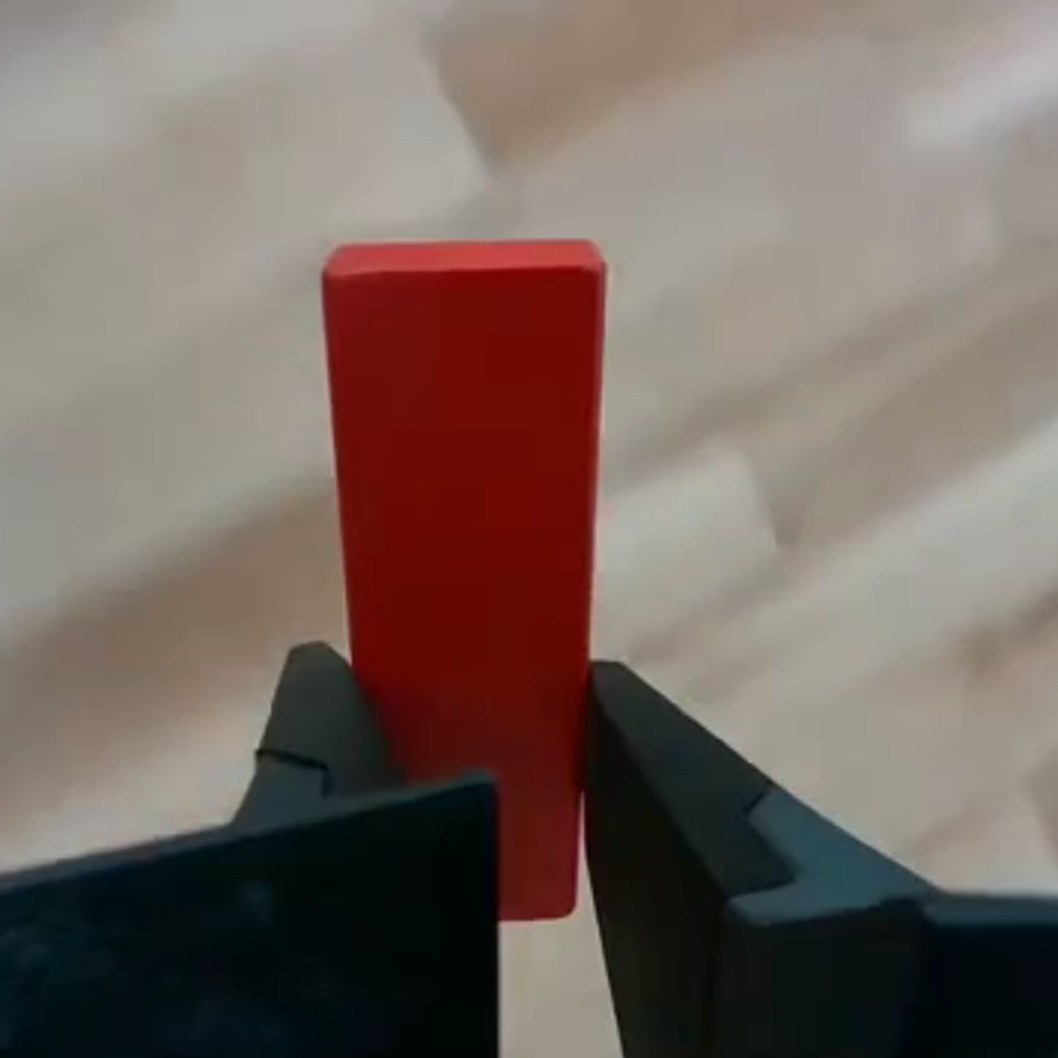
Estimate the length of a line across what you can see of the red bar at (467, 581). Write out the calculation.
Real span ~ 2.3 cm
Edges: (347, 581), (588, 581)
Span in the image = 588 - 347 = 241 px
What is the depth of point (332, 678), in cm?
9.2
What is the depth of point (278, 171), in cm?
21.7
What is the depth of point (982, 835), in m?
0.281
